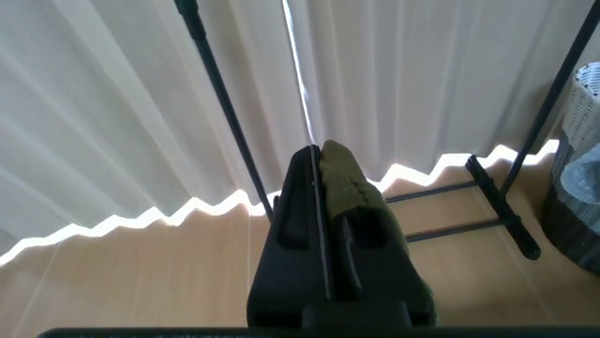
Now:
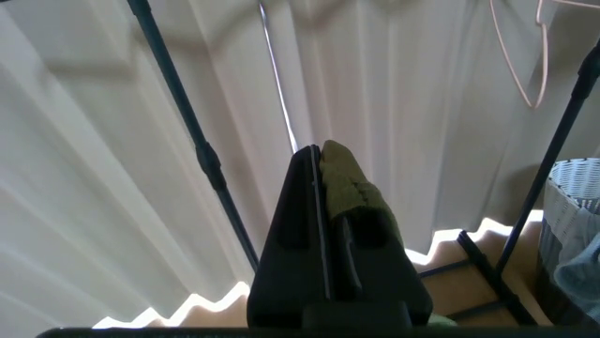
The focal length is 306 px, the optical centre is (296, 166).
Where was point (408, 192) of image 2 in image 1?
[415, 97]
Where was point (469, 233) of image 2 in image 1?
[478, 158]
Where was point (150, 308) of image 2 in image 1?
[153, 207]
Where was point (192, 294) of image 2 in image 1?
[193, 197]
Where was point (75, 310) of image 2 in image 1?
[83, 200]
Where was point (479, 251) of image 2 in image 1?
[487, 175]
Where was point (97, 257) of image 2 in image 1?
[96, 142]
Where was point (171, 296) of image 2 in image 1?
[171, 195]
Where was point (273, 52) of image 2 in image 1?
out of view
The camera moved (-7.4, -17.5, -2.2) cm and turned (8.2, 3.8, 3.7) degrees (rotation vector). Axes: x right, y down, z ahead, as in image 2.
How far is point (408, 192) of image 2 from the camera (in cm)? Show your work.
Match in image 1: (415, 97)
Lens distortion: small
With the camera's turn undone = (415, 97) rotated by (-8.2, -3.8, -3.7) degrees = (387, 136)
Disparity in y = 136 - 192 = -56 px
Pixels from centre = 136 - 166 = -30 px
Depth = (focal length * move down - pixels from centre * move ahead) / disparity = (306 * (-17.5) - (-30) * (-2.2)) / (-56) = (-5355 - 66) / (-56) = -5421 / (-56) = 96.8 cm
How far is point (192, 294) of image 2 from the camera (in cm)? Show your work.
Match in image 1: (193, 197)
Lens distortion: small
With the camera's turn undone = (193, 197) rotated by (-8.2, -3.8, -3.7) degrees = (170, 251)
Disparity in y = 251 - 294 = -43 px
Pixels from centre = 251 - 166 = 85 px
Depth = (focal length * move down - pixels from centre * move ahead) / disparity = (306 * (-17.5) - 85 * (-2.2)) / (-43) = (-5355 - (-187)) / (-43) = -5168 / (-43) = 120.2 cm
